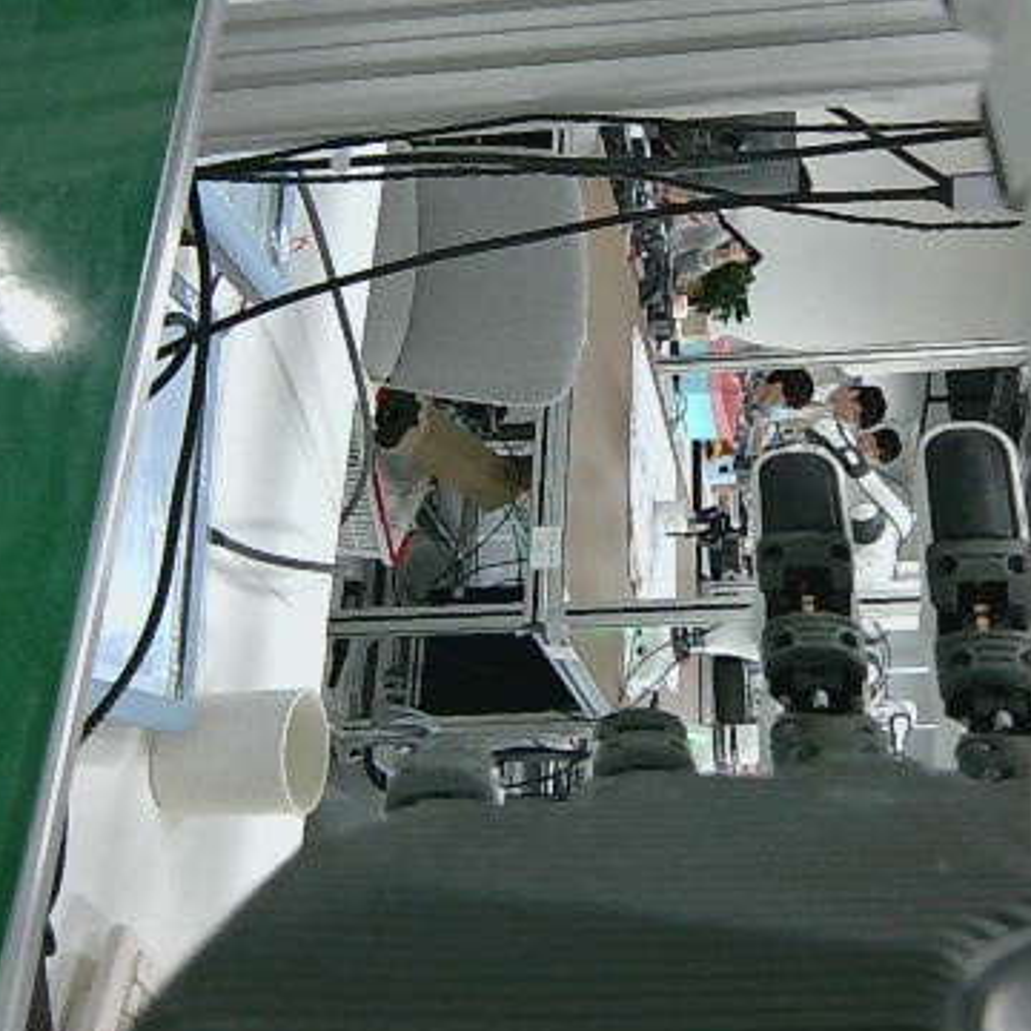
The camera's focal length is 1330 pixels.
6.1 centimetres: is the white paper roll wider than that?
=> Yes.
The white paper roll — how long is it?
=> 12.2 centimetres.
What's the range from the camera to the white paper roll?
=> 89.2 centimetres.
